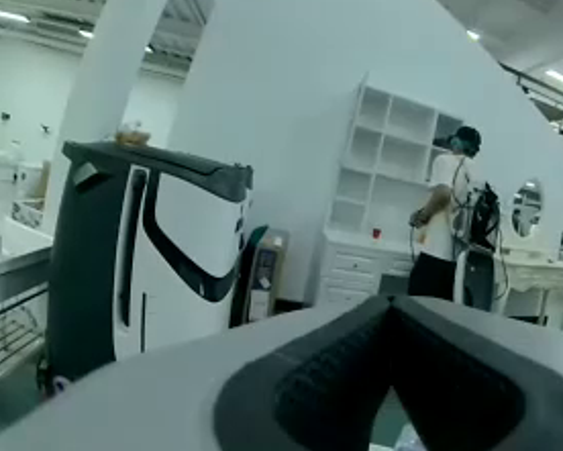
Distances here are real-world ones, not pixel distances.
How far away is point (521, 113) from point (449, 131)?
3.337 feet

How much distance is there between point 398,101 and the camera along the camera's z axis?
7.085 feet

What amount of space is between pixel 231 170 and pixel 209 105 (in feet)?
4.621

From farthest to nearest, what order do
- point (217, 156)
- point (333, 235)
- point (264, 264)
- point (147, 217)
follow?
point (217, 156) → point (333, 235) → point (264, 264) → point (147, 217)

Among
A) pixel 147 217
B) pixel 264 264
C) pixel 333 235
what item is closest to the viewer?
pixel 147 217

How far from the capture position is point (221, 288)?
1.293m

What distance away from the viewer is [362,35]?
226.5cm

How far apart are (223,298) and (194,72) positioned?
1.910 metres

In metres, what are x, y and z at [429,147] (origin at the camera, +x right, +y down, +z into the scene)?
(1.165, -0.599, 2.215)

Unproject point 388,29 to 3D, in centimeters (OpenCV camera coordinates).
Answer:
(86.7, -172.7, 224.6)

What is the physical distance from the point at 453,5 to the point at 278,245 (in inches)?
288.46

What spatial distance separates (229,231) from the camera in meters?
1.256

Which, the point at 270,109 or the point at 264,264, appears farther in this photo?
the point at 270,109

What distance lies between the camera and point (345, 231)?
235.9 cm

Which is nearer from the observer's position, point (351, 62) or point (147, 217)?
point (147, 217)

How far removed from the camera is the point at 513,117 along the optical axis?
7.644ft

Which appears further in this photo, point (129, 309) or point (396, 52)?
point (396, 52)

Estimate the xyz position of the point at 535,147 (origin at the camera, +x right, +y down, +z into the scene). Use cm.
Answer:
(255.6, -69.5, 236.7)

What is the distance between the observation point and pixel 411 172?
2343 millimetres

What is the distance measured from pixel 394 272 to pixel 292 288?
3.026ft

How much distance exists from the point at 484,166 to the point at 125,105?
9.379 feet

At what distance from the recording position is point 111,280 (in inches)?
44.86

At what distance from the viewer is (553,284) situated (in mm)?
2053
